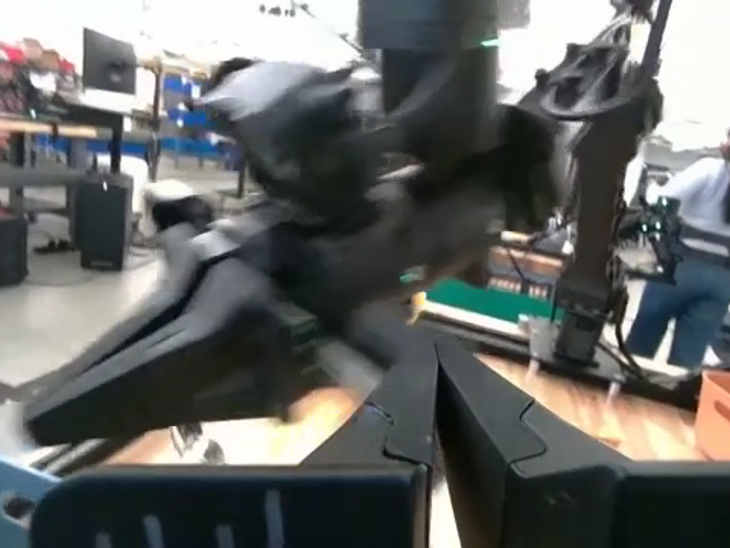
If I drew a straight line from the surface at (254, 104) to the surface at (345, 134), how long would it be?
Options: 0.22 meters | 0.03 meters | 0.12 meters | 0.06 meters

0.03 meters

I want the one farther from the camera, the surface at (345, 134) or the surface at (87, 76).
Options: the surface at (87, 76) | the surface at (345, 134)

the surface at (87, 76)

Between the surface at (92, 306) and the surface at (609, 274), what's closest to the camera?
Options: the surface at (609, 274) | the surface at (92, 306)

the surface at (609, 274)

how much further back is the surface at (78, 162) compared to the surface at (28, 355)
Options: 1.56 meters | 0.84 meters

1.56 meters

So how far away from us is the surface at (254, 104) in this picture?
Options: 0.16 meters | 0.32 meters

0.16 meters

Quick check: how far is the surface at (92, 306) from the surface at (28, 355)?
Options: 0.62 meters | 0.99 meters | 2.54 meters | 1.58 meters

0.62 meters

